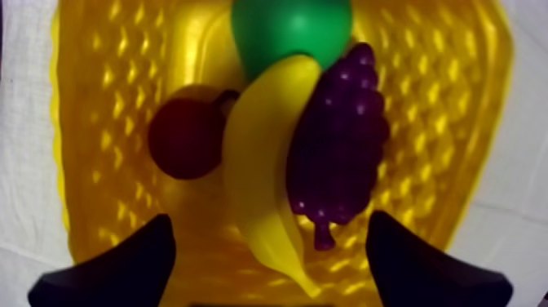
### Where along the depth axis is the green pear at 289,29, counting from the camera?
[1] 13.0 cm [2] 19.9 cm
1

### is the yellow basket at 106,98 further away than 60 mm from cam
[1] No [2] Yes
2

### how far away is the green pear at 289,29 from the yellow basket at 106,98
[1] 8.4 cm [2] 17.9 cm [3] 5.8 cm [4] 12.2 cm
1

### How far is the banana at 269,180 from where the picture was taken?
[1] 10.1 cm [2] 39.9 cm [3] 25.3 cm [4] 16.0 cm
4

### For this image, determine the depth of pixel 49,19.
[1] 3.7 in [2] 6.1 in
2

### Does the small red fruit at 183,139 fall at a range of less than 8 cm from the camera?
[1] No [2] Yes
1

